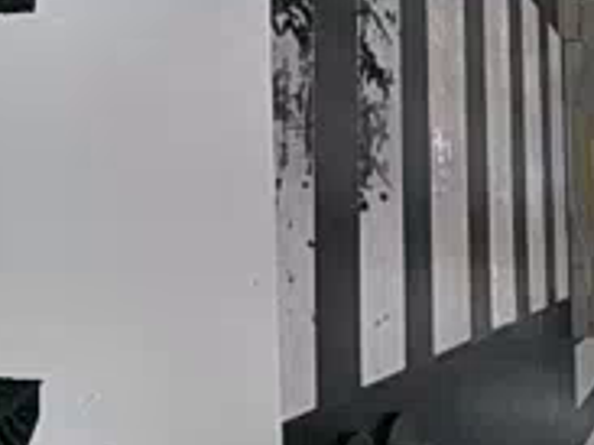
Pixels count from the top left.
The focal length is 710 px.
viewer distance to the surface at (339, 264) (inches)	92.8
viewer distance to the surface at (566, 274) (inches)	232.6
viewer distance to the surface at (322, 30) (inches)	90.3
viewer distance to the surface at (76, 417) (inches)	16.5
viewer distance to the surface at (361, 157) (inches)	99.3
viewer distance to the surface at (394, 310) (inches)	108.3
